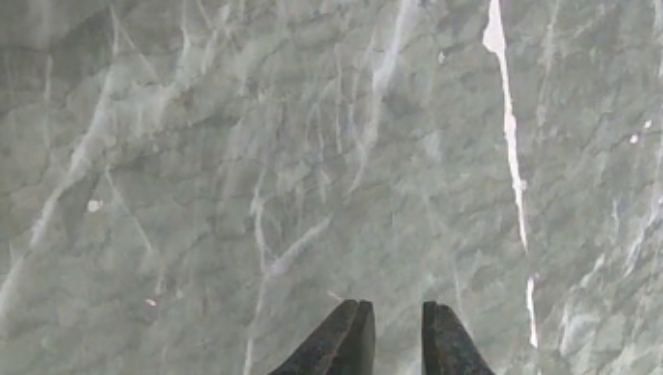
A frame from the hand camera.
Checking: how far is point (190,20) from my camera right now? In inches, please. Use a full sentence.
Relative to the camera, point (190,20) sits at a depth of 10.0 in.
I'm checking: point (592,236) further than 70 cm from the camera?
No.
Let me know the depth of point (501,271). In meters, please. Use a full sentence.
Along the camera's viewing axis, point (501,271) is 0.325 m out.
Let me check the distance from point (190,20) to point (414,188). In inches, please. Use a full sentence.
The direct distance between point (190,20) and point (414,188) works out to 3.9 in.
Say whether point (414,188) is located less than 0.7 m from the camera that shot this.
Yes.
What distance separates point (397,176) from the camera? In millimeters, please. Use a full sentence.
Along the camera's viewing axis, point (397,176) is 295 mm out.
